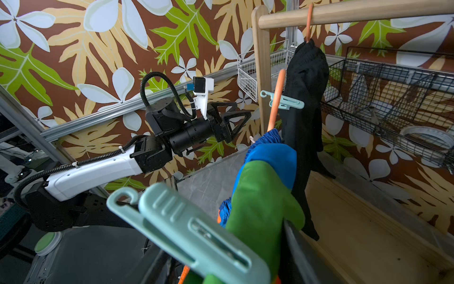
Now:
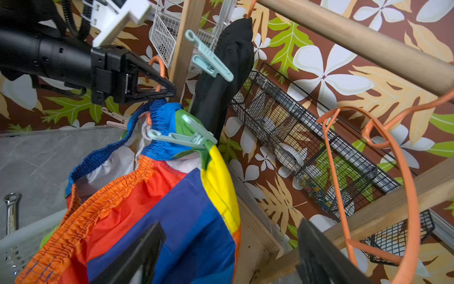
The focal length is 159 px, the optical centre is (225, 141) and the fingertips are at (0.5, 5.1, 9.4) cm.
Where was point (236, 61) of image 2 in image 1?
[304, 88]
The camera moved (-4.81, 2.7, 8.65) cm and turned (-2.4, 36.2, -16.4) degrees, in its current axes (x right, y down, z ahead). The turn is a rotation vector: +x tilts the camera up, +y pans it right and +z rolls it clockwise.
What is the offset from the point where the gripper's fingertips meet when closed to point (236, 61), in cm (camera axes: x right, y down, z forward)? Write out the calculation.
In image 1: (304, 88)
Lens distortion: small
Corrected for the turn = (304, 88) rotated by (2.4, -36.2, 16.4) degrees = (210, 95)
Disparity in y = 95 - 61 = 34 px
Pixels from centre = 95 - 141 = -46 px
Depth = (focal length * move down - pixels from centre * move ahead) / disparity = (159 * 2.7 - (-46) * 8.65) / 34 = (429.3 - (-397.9)) / 34 = 827.2 / 34 = 24.3 cm
Right of the camera ~ 1.5 cm
Down from the camera ~ -11.4 cm
Offset = (right, down, depth) - fingertips = (1.5, -11.4, 24.3) - (0.5, 5.1, 9.4) = (1.0, -16.5, 14.9) cm
Between the fingers? no
